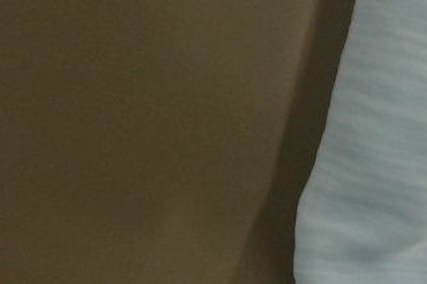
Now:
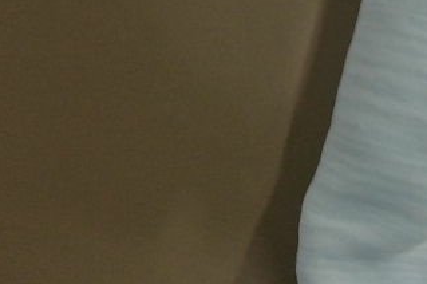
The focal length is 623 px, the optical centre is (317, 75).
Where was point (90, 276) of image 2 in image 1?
[86, 277]
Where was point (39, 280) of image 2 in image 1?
[36, 282]
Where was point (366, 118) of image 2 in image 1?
[359, 119]
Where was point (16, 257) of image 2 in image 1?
[13, 259]
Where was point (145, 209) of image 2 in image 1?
[140, 211]
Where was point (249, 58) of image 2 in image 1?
[243, 60]
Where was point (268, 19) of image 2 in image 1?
[262, 22]
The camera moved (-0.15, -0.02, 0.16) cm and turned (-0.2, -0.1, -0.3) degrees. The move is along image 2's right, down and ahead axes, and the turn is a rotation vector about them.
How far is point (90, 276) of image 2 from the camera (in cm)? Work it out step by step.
Same point in image 1: (86, 277)
Lens distortion: small
Without the rotation = (86, 277) rotated by (0.2, 0.1, 0.3) degrees = (86, 273)
Shift in x = 86 - 90 = -4 px, too small to triangulate
Depth: about 16.0 cm
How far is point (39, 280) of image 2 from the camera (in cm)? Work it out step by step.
Same point in image 1: (36, 282)
Lens distortion: small
Without the rotation = (36, 282) rotated by (0.2, 0.1, 0.3) degrees = (37, 278)
Shift in x = 37 - 39 = -2 px, too small to triangulate
Depth: about 15.8 cm
